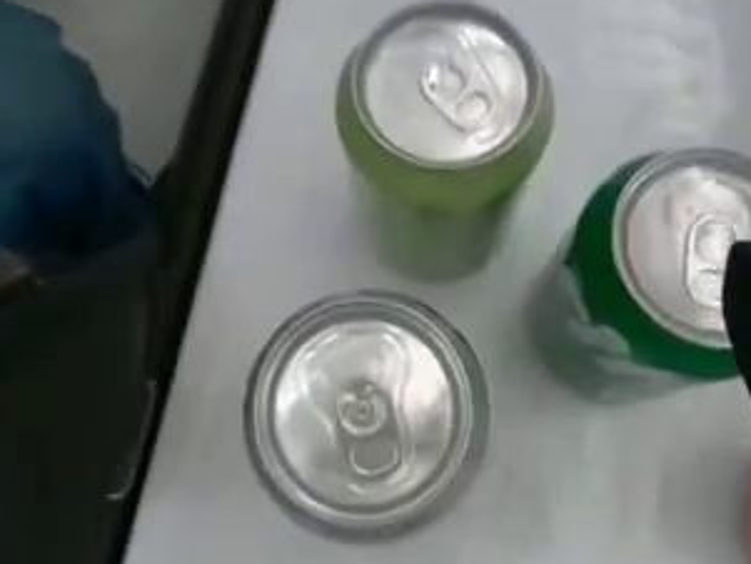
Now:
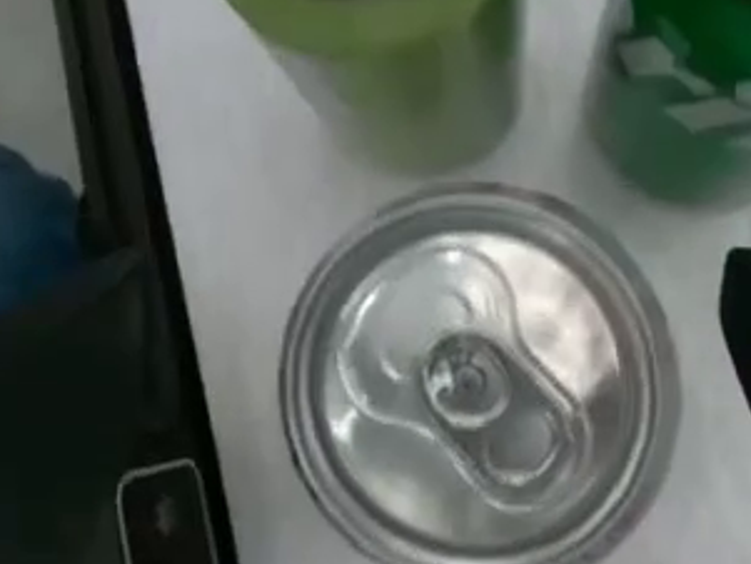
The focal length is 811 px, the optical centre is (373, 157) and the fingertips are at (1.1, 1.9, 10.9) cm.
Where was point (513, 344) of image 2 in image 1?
[396, 401]
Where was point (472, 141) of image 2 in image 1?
[446, 270]
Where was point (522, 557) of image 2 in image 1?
[349, 514]
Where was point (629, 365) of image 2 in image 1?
[452, 441]
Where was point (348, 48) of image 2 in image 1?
[393, 189]
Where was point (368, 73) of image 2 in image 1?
[399, 208]
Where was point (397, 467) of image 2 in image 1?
[303, 437]
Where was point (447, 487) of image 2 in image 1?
[324, 460]
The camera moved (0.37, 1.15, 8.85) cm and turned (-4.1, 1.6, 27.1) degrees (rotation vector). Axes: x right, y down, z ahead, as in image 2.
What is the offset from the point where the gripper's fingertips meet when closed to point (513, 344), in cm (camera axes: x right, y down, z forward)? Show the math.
Match in image 1: (396, 401)
Lens distortion: small
Without the rotation = (396, 401) rotated by (4.1, -1.6, -27.1) degrees = (467, 309)
Disparity in x = 467 - 513 = -46 px
Pixels from centre = 467 - 373 = 94 px
Depth = (focal length * move right - pixels from centre * move ahead) / disparity = (811 * 0.37 - 94 * 8.85) / (-46) = (300.07 - 831.9) / (-46) = -531.83 / (-46) = 11.6 cm
Right of the camera = (x - centre x) * depth / focal length = (513 - 373) * 11.6 / 811 = 2.0 cm
Down from the camera = (y - centre y) * depth / focal length = (344 - 157) * 11.6 / 811 = 2.7 cm
From the fingertips = (right, down, depth) - fingertips = (2.0, 2.7, 11.6) - (1.1, 1.9, 10.9) = (0.9, 0.8, 0.7) cm
Would the fingertips close on that exact spot? maybe
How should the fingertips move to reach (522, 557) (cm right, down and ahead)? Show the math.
Match in image 1: (349, 514)
Lens distortion: small
Without the rotation = (349, 514) rotated by (4.1, -1.6, -27.1) degrees = (475, 426)
Disparity in y = 426 - 557 = -131 px
Pixels from centre = 426 - 157 = 269 px
Depth = (focal length * move down - pixels from centre * move ahead) / disparity = (811 * 1.15 - 269 * 8.85) / (-131) = (932.65 - 2380.65) / (-131) = -1448 / (-131) = 11.1 cm
Right of the camera = (x - centre x) * depth / focal length = (522 - 373) * 11.1 / 811 = 2.0 cm
Down from the camera = (y - centre y) * depth / focal length = (557 - 157) * 11.1 / 811 = 5.5 cm
From the fingertips = (right, down, depth) - fingertips = (2.0, 5.5, 11.1) - (1.1, 1.9, 10.9) = (0.9, 3.6, 0.2) cm
Would the fingertips close on that exact spot? no
